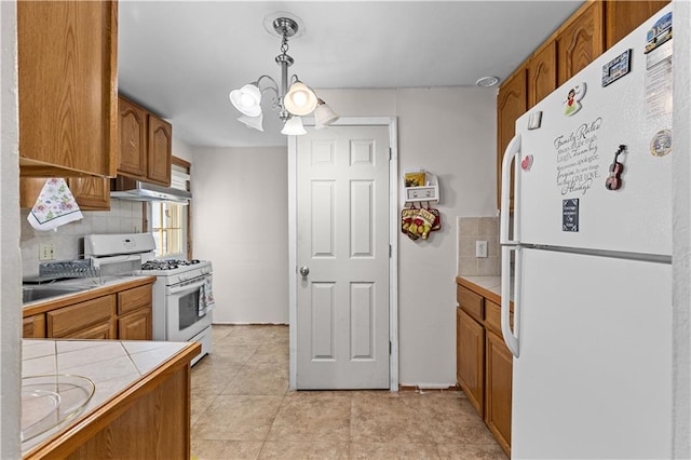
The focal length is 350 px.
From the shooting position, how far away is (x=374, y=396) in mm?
2635

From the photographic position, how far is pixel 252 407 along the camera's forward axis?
2494mm

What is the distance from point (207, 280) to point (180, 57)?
2.11m

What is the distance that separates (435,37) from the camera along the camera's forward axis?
2.02 metres

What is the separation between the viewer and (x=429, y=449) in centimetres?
201

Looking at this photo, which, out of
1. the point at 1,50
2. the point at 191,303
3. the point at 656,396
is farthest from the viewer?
the point at 191,303

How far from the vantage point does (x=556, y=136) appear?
3.47 feet

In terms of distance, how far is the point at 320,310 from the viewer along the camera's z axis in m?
2.76

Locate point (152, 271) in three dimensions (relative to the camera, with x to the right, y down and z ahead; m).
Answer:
(-1.63, 0.35, 2.99)

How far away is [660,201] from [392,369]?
7.68 feet

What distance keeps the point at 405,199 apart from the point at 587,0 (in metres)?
1.50

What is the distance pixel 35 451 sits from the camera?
59 centimetres

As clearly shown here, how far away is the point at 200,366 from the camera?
128 inches

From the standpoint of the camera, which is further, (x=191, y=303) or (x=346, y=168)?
(x=191, y=303)

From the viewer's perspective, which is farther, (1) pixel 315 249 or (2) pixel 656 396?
(1) pixel 315 249

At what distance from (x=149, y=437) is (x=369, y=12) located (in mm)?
1957

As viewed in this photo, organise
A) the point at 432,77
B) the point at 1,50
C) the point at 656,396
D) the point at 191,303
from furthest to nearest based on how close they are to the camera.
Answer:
the point at 191,303
the point at 432,77
the point at 656,396
the point at 1,50

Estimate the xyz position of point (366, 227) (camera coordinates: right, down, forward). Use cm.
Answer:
(16, -2, 276)

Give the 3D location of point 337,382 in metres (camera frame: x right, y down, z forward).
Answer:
(-0.06, 1.18, 2.75)

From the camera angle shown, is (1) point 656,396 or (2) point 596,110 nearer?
(1) point 656,396

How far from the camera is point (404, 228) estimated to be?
2701 millimetres

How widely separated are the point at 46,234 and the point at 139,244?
2.92 ft

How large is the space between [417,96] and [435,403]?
2.27 meters
